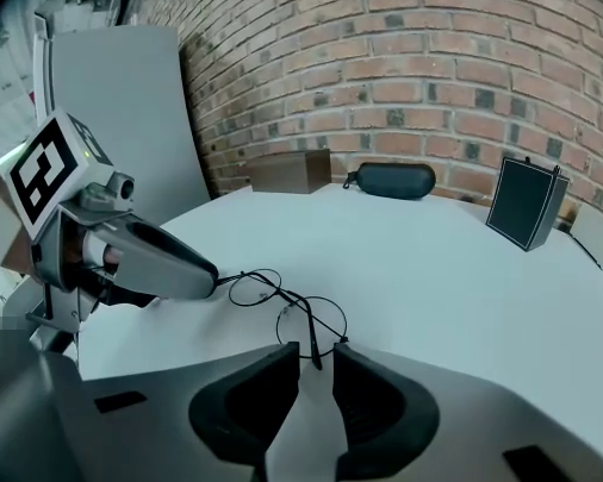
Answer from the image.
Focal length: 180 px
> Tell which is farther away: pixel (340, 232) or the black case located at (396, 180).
The black case located at (396, 180)
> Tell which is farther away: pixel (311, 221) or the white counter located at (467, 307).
Pixel (311, 221)
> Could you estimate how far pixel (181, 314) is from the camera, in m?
Around 0.168m
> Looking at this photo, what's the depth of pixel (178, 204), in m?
Around 0.671m
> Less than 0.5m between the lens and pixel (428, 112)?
Yes
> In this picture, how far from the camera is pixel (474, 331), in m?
Around 0.097m
